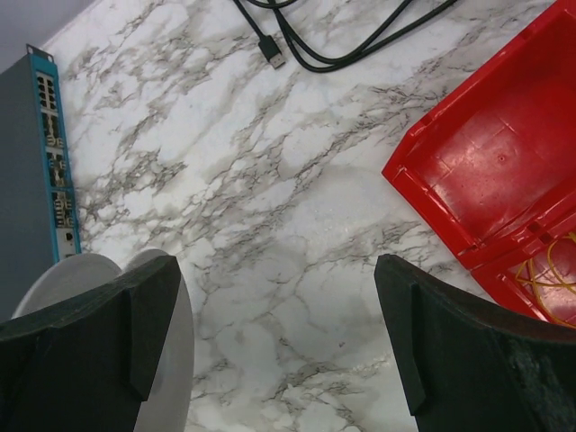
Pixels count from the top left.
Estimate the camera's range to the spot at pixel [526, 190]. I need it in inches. 12.6 inches.
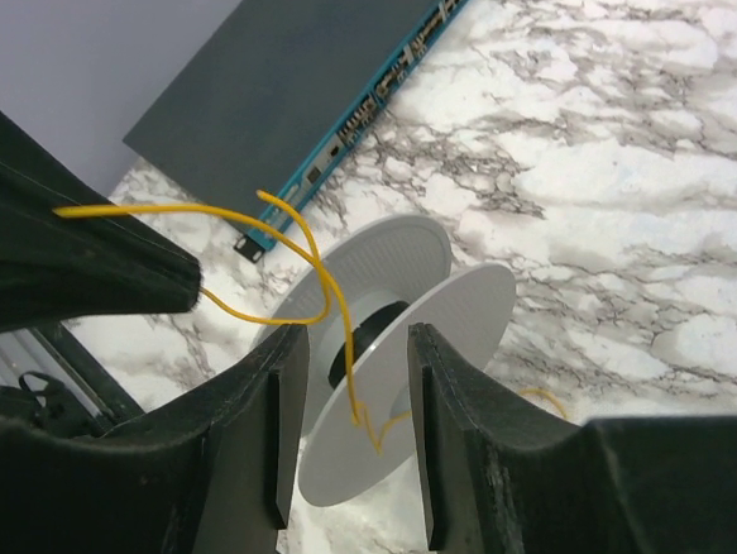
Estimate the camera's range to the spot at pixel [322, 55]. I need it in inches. 23.1 inches.
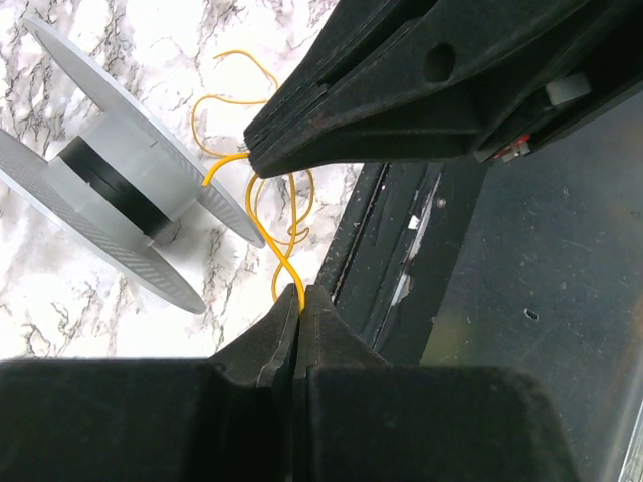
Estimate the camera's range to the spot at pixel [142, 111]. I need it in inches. 7.3 inches.
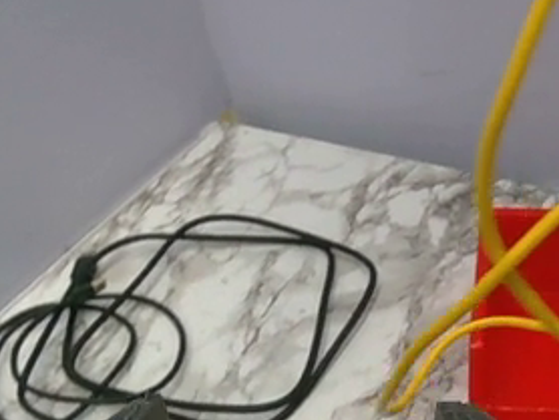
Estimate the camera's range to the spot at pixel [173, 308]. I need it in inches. 27.0 inches.
